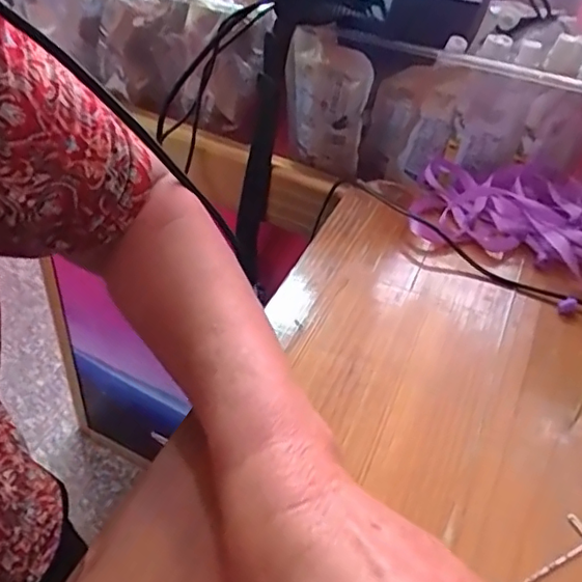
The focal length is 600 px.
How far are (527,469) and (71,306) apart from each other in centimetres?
75.9

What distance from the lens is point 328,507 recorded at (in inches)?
8.10

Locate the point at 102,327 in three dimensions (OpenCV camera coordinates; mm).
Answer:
(-284, 55, 903)

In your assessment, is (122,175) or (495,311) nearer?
(122,175)

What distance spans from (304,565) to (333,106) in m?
0.446

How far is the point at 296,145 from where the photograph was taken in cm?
59.8

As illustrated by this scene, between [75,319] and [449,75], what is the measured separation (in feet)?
2.214

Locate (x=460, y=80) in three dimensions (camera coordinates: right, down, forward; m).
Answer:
(0.141, -0.175, 0.500)

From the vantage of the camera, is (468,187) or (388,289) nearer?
(388,289)

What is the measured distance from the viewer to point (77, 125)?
0.282 metres

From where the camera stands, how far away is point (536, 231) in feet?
1.474

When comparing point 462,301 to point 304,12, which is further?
point 304,12

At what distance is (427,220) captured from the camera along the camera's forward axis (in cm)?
43.9

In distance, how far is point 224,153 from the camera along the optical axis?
58.6 centimetres

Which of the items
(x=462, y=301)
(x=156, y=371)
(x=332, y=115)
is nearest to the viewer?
(x=462, y=301)

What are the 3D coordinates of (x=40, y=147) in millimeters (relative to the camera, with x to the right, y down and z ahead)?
(-111, -64, 265)

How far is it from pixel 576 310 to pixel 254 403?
26.3cm

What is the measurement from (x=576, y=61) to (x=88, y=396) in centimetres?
88.8

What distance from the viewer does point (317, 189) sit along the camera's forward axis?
55.0cm

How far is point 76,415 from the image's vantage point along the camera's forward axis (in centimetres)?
112.2

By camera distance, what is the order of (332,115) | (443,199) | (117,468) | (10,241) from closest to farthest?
(10,241), (443,199), (332,115), (117,468)

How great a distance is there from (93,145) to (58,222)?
0.042m

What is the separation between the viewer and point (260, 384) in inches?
9.64
